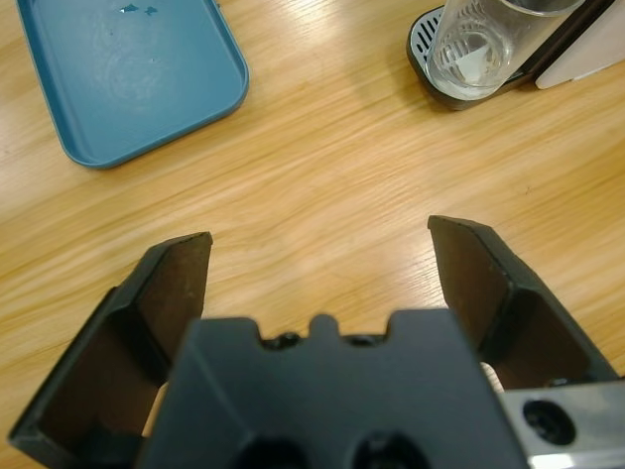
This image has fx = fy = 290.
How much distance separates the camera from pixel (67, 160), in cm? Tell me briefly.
26.3 cm from the camera.

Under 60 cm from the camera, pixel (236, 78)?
yes

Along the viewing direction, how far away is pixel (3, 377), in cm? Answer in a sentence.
The camera is 23.2 cm from pixel (3, 377).

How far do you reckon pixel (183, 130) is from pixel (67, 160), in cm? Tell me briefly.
Estimated: 10.8 cm.

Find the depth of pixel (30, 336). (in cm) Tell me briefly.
23.8 cm from the camera.

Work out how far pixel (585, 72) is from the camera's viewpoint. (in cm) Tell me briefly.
Close to 26.2 cm.

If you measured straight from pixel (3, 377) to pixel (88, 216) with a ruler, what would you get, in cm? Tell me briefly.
Estimated: 15.2 cm.

